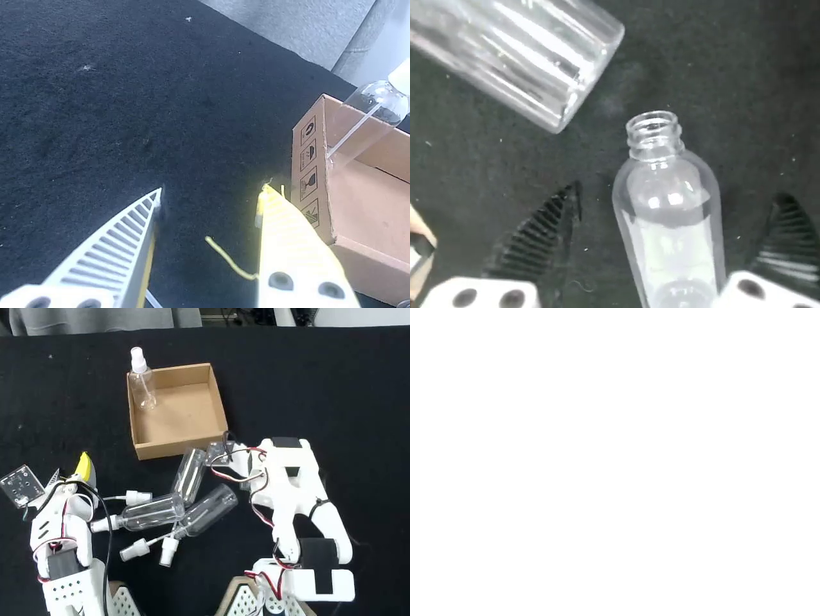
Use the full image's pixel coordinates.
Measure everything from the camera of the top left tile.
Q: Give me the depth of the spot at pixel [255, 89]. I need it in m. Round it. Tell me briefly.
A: From the viewpoint of this photo, the spot at pixel [255, 89] is 0.36 m away.
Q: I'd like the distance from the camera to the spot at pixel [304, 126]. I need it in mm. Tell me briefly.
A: From the lens, the spot at pixel [304, 126] is about 312 mm away.
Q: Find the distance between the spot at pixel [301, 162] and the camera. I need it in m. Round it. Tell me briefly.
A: In this image, the depth of the spot at pixel [301, 162] is roughly 0.28 m.
